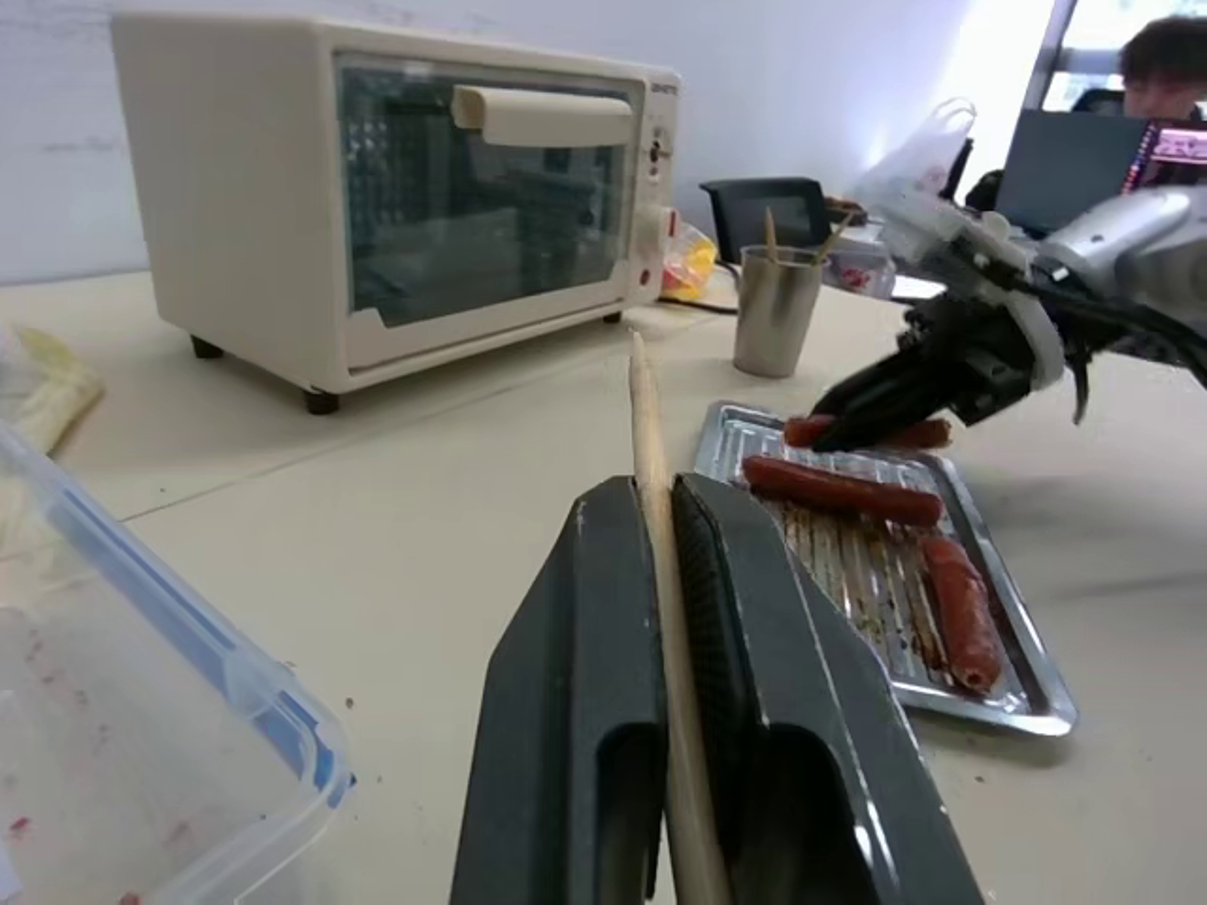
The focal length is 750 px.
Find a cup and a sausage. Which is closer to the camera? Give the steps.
Cup: pixel (777, 296), depth ≈ 53.7 cm
Sausage: pixel (815, 489), depth ≈ 36.0 cm
Depths: 36.0 < 53.7
Closer to the camera: sausage
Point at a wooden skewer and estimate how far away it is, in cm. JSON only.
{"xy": [698, 866], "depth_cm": 6.3}
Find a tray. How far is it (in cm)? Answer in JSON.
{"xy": [864, 564], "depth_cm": 32.1}
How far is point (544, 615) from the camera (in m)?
0.071
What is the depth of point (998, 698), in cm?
24.7
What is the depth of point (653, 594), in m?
0.070
